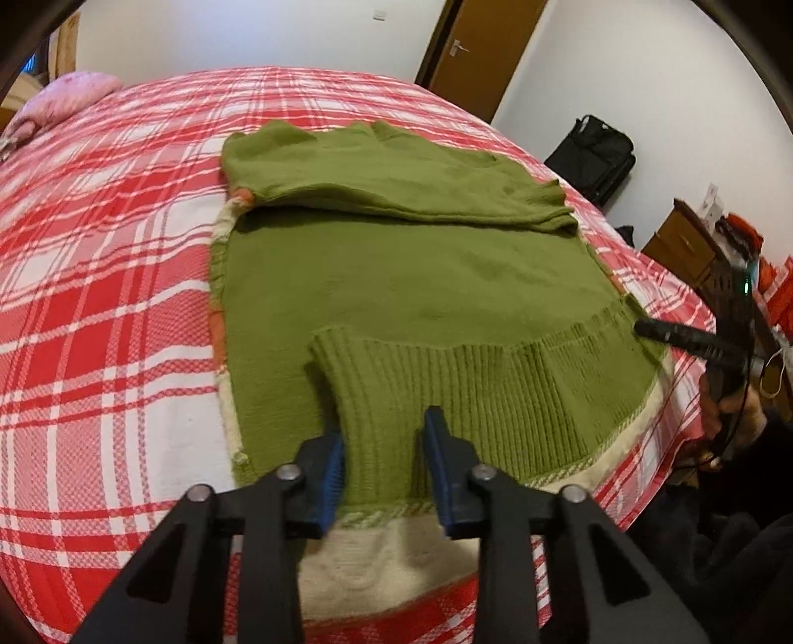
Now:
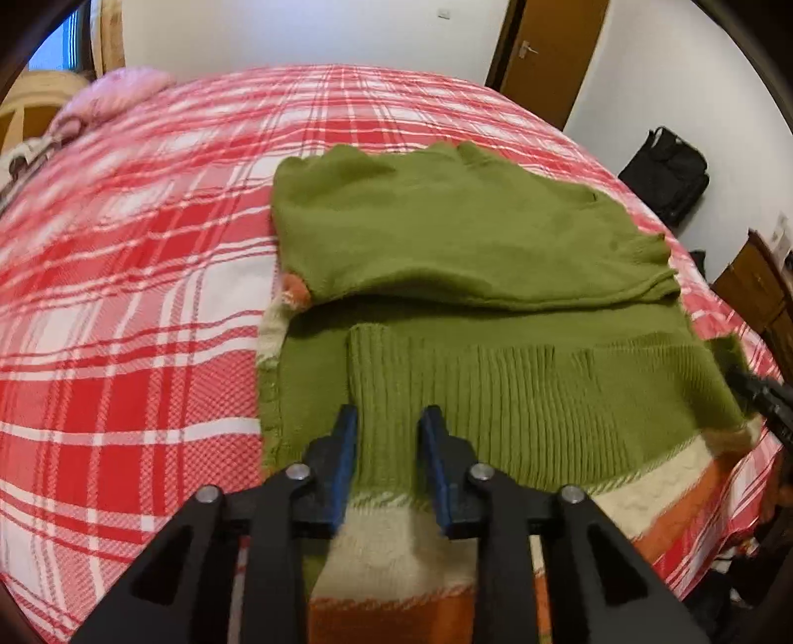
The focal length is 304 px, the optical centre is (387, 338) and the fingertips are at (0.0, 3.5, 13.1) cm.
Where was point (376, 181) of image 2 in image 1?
[303, 145]
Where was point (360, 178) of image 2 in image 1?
[290, 143]
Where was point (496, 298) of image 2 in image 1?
[391, 207]
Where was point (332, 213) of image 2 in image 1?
[270, 162]
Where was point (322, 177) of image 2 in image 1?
[260, 141]
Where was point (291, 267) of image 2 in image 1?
[239, 186]
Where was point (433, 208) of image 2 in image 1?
[345, 161]
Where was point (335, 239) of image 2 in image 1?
[272, 173]
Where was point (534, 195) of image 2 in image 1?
[435, 156]
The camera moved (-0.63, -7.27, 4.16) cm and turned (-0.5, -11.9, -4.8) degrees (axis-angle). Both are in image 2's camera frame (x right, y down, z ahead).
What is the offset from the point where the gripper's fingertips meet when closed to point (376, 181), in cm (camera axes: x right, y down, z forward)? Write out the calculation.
Same point in image 1: (303, 145)
Lens distortion: too large to triangulate
Depth by eye: about 20.3 cm
Right of the camera: about -0.8 cm
Down from the camera: about -11.6 cm
Offset = (right, down, depth) - fingertips = (-0.8, -11.6, 20.3) - (0.0, 3.5, 13.1) = (-0.8, -15.1, 7.2) cm
Between the fingers? no
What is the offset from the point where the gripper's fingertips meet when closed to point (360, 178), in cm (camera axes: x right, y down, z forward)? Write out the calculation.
Same point in image 1: (290, 143)
Lens distortion: too large to triangulate
Depth by eye: about 19.9 cm
Right of the camera: about -2.0 cm
Down from the camera: about -11.7 cm
Offset = (right, down, depth) - fingertips = (-2.0, -11.7, 19.9) - (0.0, 3.5, 13.1) = (-2.0, -15.2, 6.8) cm
Between the fingers? no
